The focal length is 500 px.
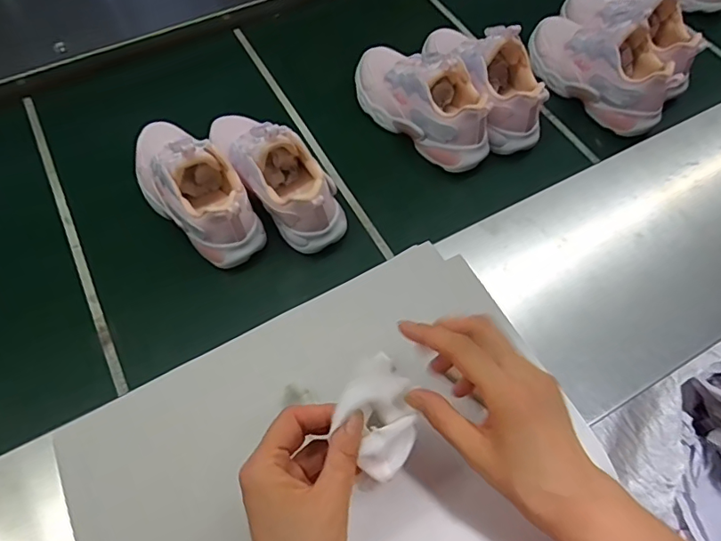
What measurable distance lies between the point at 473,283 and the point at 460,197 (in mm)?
195

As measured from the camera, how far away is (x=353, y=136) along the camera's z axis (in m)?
0.673

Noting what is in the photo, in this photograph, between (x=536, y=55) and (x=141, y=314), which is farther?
(x=536, y=55)

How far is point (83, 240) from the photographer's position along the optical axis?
0.581m

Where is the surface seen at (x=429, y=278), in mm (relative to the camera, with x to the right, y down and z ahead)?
(66, 8, 473)

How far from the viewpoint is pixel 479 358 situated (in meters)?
0.296

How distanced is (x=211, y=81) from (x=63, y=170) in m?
0.234

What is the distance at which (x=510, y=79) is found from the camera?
0.660 metres

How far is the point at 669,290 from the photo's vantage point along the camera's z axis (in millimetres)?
535

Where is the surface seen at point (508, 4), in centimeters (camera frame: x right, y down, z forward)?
(30.6, -54.9, 102.9)

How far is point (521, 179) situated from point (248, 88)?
0.401 metres

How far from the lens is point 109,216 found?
0.598 m

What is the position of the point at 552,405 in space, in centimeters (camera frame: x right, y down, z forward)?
(11.4, 8.0, 29.6)

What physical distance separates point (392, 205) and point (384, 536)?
14.83 inches

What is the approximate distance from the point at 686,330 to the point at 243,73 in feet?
2.123

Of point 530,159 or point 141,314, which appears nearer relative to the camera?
point 141,314

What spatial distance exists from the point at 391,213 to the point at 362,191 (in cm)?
4.6

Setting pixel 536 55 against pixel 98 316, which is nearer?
pixel 98 316

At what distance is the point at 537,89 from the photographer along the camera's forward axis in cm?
59.2

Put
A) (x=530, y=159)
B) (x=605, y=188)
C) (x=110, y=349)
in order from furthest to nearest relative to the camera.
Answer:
(x=530, y=159)
(x=605, y=188)
(x=110, y=349)

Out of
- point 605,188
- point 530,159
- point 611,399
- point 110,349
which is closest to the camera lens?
point 611,399

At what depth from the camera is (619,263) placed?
545mm

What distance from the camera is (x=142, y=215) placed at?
59.7cm
